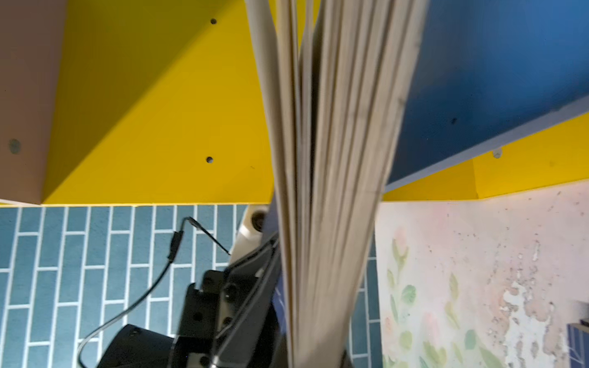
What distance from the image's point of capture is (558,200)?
0.673ft

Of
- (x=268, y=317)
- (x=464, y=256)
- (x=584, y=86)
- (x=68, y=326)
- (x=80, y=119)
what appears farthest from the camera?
(x=68, y=326)

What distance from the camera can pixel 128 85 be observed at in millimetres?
256

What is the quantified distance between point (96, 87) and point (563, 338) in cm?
42.2

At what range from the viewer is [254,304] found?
15.2cm

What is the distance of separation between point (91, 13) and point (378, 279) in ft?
1.83

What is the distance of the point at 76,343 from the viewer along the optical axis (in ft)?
1.77

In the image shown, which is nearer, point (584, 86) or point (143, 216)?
point (584, 86)

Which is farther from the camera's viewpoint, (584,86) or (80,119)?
(80,119)

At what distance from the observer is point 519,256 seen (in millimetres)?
237

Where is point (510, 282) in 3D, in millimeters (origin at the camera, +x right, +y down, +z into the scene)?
(199, 84, 246)

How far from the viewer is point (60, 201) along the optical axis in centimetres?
23.5

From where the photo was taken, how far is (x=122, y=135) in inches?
9.78

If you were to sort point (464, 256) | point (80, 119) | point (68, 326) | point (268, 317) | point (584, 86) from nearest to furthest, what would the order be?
point (584, 86) < point (268, 317) < point (80, 119) < point (464, 256) < point (68, 326)

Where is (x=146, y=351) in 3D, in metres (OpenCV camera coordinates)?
(-0.113, 0.120, 0.219)

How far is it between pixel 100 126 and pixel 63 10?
4.15 inches

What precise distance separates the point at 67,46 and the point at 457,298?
1.517ft

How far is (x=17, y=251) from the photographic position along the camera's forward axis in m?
0.56

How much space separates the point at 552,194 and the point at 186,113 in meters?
0.31

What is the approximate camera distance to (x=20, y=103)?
213 millimetres

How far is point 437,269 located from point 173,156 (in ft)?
1.10

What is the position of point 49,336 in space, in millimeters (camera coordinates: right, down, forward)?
(-451, 263, 536)

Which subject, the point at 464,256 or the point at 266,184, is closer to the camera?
the point at 266,184
